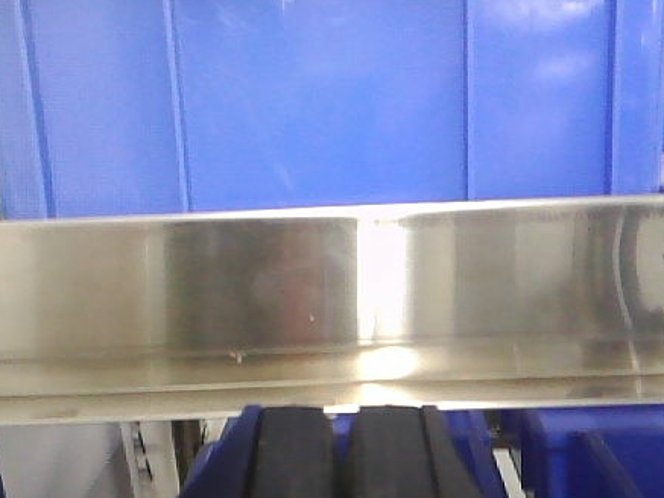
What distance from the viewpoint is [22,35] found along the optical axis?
357 millimetres

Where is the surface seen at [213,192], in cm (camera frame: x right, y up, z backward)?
(-6.0, 2.9, -37.6)

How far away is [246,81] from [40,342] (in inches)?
6.23

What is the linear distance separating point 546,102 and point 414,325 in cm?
12.7

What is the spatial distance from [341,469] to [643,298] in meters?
0.29

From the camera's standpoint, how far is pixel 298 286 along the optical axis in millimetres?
345

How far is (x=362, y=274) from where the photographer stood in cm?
34.5

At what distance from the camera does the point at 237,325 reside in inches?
13.74

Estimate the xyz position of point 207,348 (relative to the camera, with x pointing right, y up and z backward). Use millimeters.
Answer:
(-58, -47, -351)

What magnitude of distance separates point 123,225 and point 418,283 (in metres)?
0.14

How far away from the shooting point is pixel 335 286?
1.132ft

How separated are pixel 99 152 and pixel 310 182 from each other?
10.6cm

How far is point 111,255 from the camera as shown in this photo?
343mm

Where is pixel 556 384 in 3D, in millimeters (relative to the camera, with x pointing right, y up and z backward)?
(105, -63, -353)

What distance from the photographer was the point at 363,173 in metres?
0.38

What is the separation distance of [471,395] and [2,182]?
255 mm

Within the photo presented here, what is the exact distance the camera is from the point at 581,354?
353 millimetres

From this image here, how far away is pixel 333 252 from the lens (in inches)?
13.48
